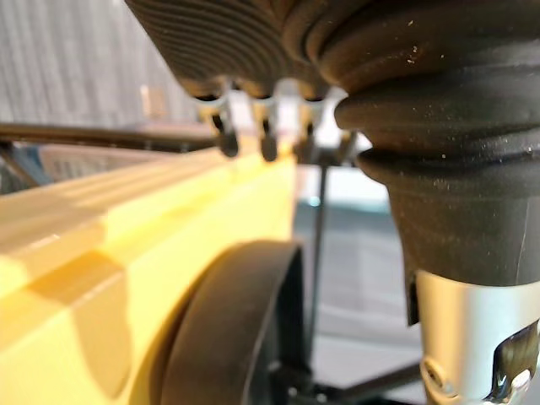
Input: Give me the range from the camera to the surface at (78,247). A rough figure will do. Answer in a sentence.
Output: I'd estimate 74 mm.
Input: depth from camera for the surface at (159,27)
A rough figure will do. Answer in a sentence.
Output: It's 69 mm away.
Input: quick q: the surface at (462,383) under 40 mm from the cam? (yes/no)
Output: No.
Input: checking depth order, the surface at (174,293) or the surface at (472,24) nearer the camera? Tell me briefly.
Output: the surface at (472,24)
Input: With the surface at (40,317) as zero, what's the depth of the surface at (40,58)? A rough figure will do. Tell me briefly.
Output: Roughly 603 mm farther from the camera.
